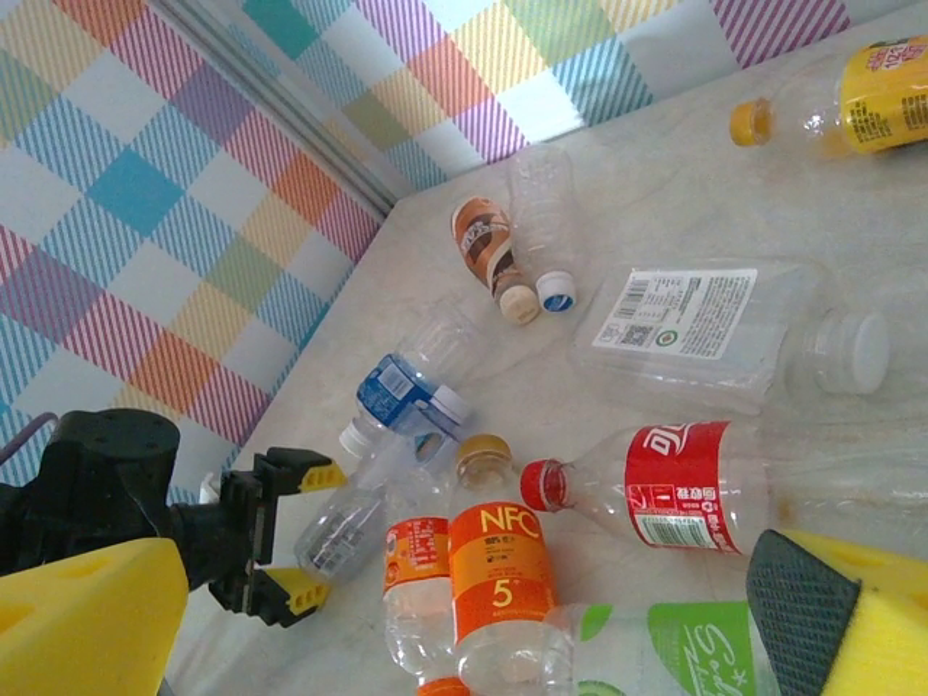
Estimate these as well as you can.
### From the spot where the gripper fingertips meet, where is the white lettered bottle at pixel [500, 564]? I want three numbers in inches, along the camera axes x right, y forward, z up.
(0.9, 8.2, -3.1)

